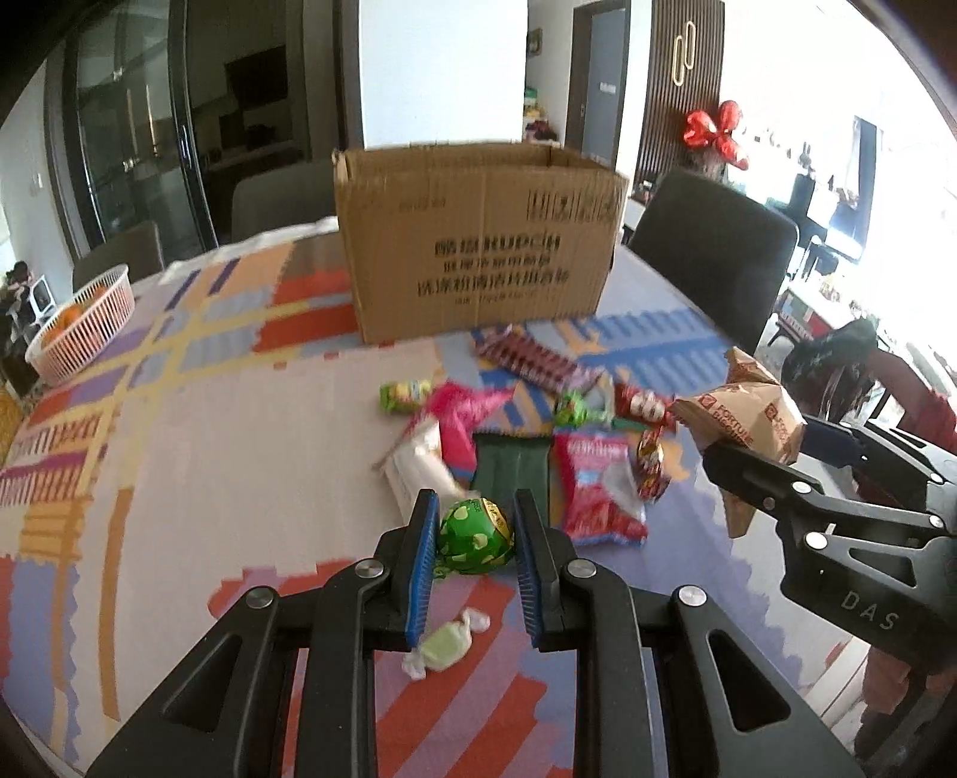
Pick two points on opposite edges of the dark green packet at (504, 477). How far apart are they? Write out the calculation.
True size ≈ 4.5 cm
Edge pixels: (474, 476), (549, 480)
Size in pixels = √((549 − 474)² + (480 − 476)²) = 75 px
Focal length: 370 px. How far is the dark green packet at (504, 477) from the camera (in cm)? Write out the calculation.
Depth = focal length × true size / size in pixels = 370 × 4.5 / 75 = 22.2 cm
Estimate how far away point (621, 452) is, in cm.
22.6
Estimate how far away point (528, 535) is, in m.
0.09
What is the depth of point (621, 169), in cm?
209.5
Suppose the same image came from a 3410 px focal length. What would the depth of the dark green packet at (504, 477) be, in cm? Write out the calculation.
Depth = focal length × true size / size in pixels = 3410 × 4.5 / 75 = 204.6 cm
